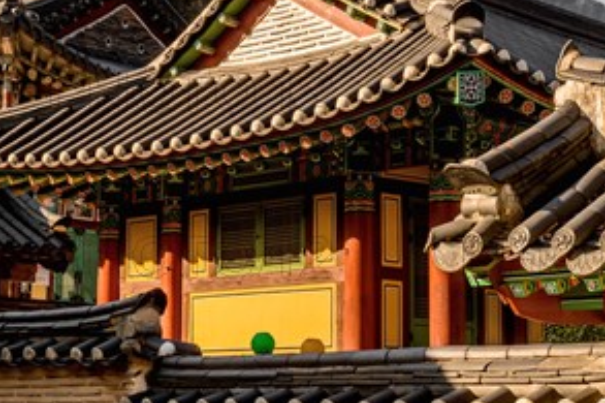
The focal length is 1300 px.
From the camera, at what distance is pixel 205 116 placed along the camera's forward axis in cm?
1426

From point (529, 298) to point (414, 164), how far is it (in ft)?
21.3

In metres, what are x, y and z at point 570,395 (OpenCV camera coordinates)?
(1.73, 1.25, 8.51)

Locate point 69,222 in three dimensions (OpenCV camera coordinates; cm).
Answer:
(-351, 31, 1939)

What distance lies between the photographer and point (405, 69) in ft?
39.0

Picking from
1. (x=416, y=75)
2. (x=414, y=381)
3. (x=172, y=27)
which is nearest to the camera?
(x=414, y=381)

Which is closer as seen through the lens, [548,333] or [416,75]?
[416,75]

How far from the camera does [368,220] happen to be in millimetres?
13689

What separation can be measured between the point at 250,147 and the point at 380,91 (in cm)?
177

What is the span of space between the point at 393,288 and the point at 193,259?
2.58 meters

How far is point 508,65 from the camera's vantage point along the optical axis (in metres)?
11.9

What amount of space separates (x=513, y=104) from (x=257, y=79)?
353 cm

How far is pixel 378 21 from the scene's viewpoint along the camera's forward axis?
47.6 feet

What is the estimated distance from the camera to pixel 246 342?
575 inches

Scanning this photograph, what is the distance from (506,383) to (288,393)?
1.95 m

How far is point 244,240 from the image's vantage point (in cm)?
1475

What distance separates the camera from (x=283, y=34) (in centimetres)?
1550

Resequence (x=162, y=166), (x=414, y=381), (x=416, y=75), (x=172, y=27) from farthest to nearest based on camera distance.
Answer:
(x=172, y=27)
(x=162, y=166)
(x=416, y=75)
(x=414, y=381)

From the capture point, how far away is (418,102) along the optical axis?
12.3 meters

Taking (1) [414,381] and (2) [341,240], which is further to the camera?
(2) [341,240]

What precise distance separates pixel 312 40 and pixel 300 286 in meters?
2.99

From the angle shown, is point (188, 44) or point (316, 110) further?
point (188, 44)

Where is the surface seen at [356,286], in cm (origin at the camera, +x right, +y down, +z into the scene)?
(56, 89, 1367)
